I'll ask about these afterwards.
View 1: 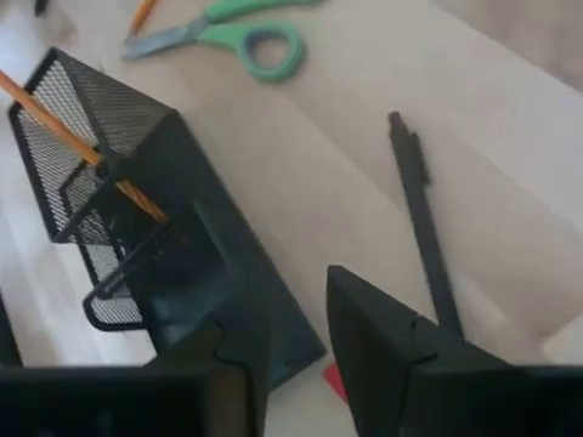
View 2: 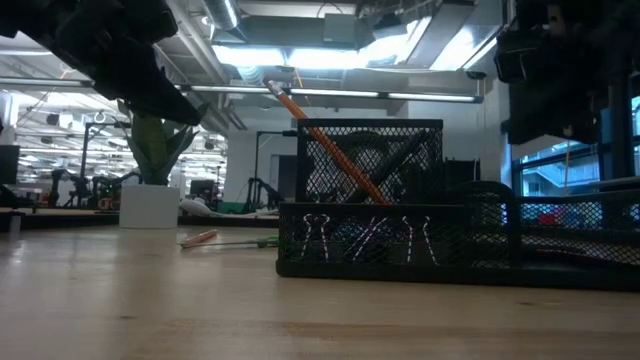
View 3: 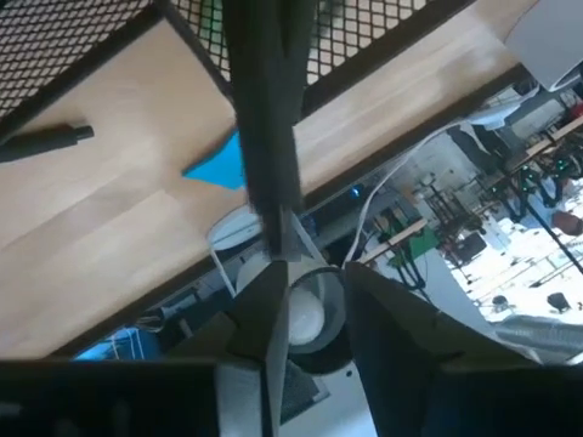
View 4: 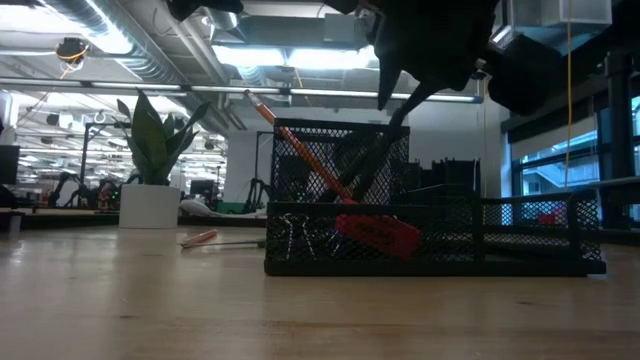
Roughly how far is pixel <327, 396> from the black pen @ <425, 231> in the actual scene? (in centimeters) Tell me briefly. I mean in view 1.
Measured point to point, pixel <327, 396> and the black pen @ <425, 231> are 10 cm apart.

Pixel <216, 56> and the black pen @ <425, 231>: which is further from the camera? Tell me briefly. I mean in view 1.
Given pixel <216, 56> and the black pen @ <425, 231>, the farther one from the lens is pixel <216, 56>.

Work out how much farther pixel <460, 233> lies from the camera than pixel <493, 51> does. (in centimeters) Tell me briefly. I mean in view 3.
Taking pixel <493, 51> as the reference, pixel <460, 233> is farther away by 296 cm.

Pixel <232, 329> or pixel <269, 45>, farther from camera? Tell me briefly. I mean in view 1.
Depth comparison of pixel <232, 329> and pixel <269, 45>: the farther is pixel <269, 45>.

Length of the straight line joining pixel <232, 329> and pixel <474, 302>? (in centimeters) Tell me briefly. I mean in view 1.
Between pixel <232, 329> and pixel <474, 302>, the distance is 16 cm.

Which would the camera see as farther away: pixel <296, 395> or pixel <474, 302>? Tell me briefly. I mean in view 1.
Of the two, pixel <296, 395> and pixel <474, 302>, the farther is pixel <296, 395>.

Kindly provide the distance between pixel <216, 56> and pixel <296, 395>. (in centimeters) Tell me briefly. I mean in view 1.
The distance from pixel <216, 56> to pixel <296, 395> is 24 cm.

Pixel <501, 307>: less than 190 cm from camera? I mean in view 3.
no

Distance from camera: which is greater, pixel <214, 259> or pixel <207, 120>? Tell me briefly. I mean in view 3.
Measured from the camera, the farther of pixel <214, 259> and pixel <207, 120> is pixel <214, 259>.

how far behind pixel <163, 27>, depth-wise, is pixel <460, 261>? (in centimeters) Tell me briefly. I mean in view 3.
Pixel <460, 261> is farther from the camera than pixel <163, 27> by 336 cm.

